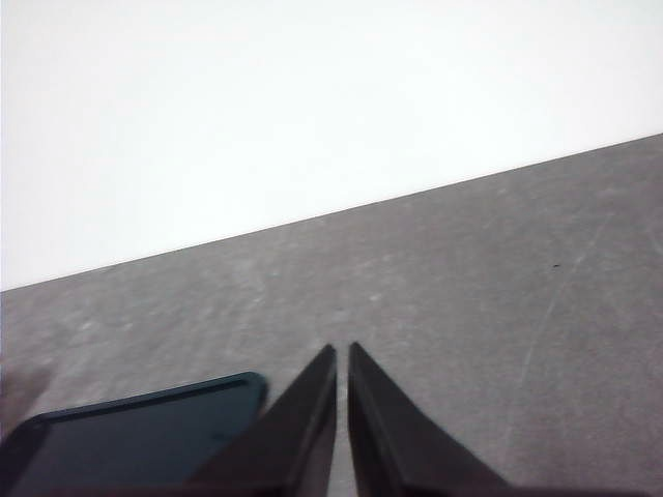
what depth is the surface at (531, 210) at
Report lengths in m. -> 0.59 m
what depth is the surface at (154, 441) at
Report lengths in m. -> 0.40 m
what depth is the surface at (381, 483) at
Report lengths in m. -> 0.08 m
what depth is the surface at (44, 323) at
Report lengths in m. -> 0.69 m
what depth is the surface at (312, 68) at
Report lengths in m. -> 0.66 m
